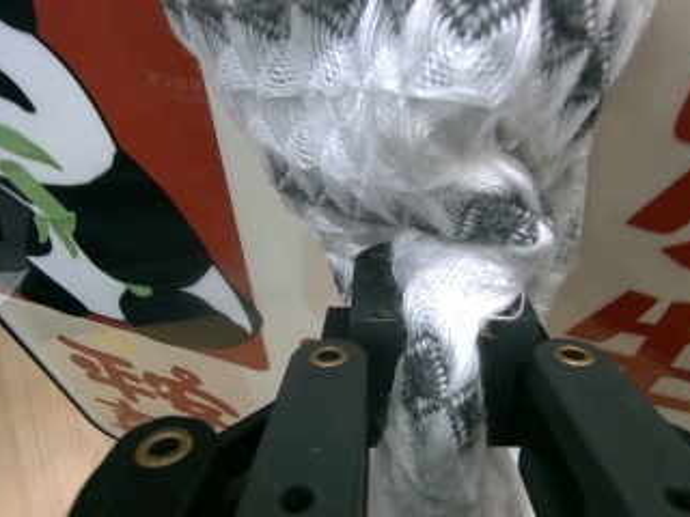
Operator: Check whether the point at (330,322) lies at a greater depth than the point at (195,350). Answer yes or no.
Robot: No.
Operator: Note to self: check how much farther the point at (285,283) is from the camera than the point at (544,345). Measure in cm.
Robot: About 7.1 cm.
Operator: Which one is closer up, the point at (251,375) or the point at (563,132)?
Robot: The point at (563,132).
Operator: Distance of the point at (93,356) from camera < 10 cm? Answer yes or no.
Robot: No.
